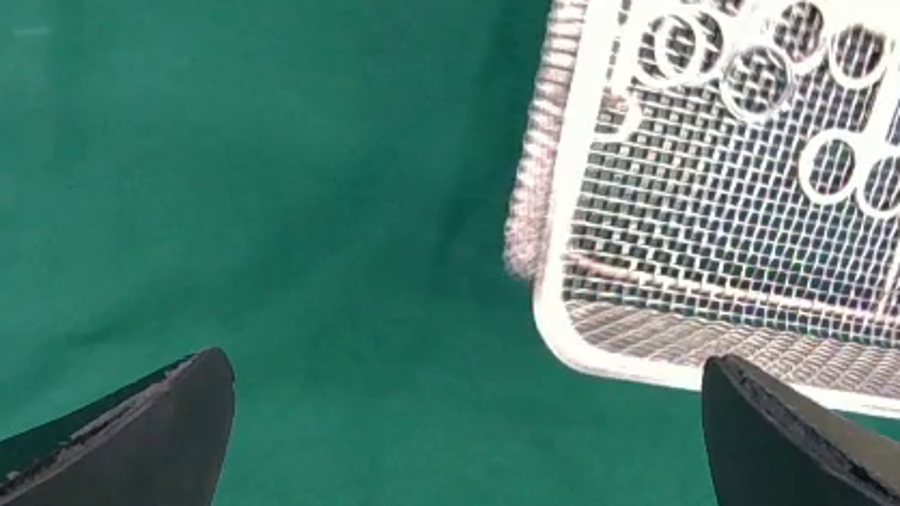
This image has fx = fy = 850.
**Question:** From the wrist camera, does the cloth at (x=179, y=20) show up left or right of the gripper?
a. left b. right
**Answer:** a.

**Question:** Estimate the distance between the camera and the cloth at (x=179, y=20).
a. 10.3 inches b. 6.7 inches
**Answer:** a.

